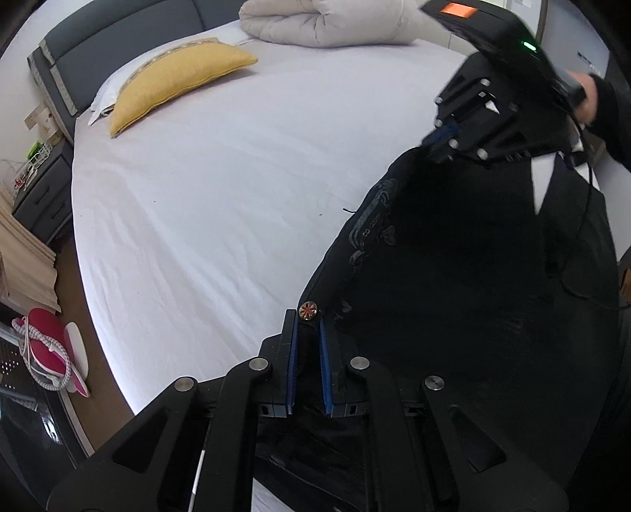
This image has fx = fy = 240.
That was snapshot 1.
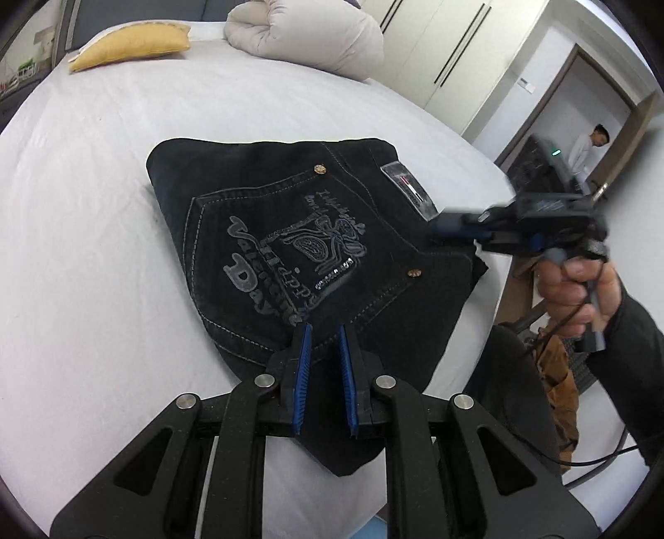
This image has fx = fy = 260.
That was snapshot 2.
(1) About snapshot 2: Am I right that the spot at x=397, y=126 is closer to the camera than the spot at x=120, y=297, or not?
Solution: No
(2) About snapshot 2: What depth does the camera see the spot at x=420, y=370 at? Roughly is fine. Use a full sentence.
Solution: Seen from the camera, the spot at x=420, y=370 lies at a depth of 14 centimeters.
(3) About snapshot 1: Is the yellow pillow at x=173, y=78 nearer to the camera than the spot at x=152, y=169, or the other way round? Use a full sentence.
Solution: Out of the spot at x=152, y=169 and the yellow pillow at x=173, y=78, closest to the camera is the spot at x=152, y=169.
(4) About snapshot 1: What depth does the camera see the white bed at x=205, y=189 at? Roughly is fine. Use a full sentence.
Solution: The camera depth at the white bed at x=205, y=189 is 32 centimeters.
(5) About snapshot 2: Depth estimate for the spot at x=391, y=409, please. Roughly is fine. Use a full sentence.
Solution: In camera coordinates, the spot at x=391, y=409 has a depth of 6 centimeters.
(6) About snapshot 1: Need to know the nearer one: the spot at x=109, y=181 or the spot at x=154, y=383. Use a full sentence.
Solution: Weighing the spot at x=109, y=181 against the spot at x=154, y=383 for camera distance, the nearer is the spot at x=154, y=383.
